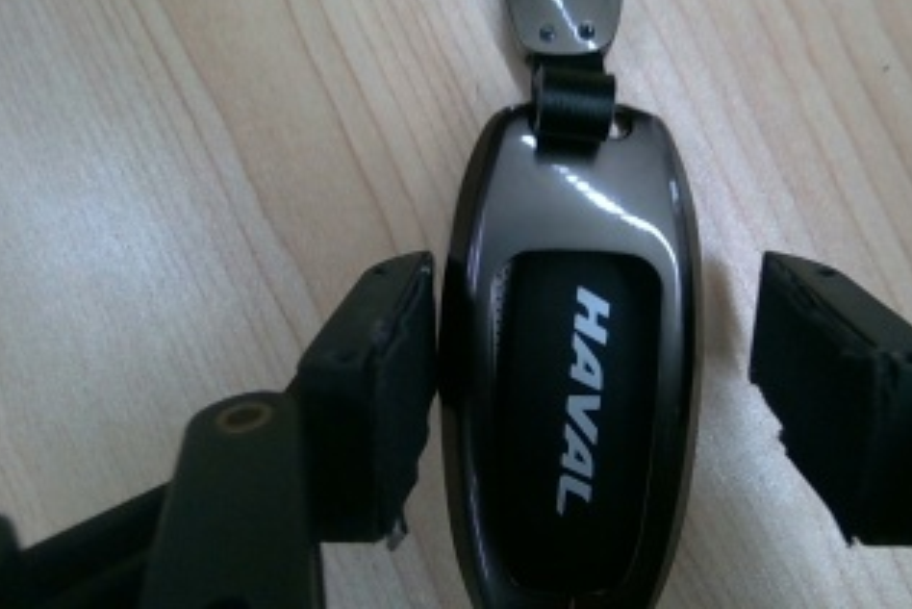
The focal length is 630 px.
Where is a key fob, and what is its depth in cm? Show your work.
Location: (570, 304)
Opposite edges: (440, 356), (696, 356)
Size in the image = 696 - 440 = 256 px
Physical size ≈ 3.7 cm
Depth = focal length × physical size / size in the image = 630 × 3.7 / 256 = 9.1 cm
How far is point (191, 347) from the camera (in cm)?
11.1
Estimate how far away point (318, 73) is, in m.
0.11
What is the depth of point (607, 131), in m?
0.08
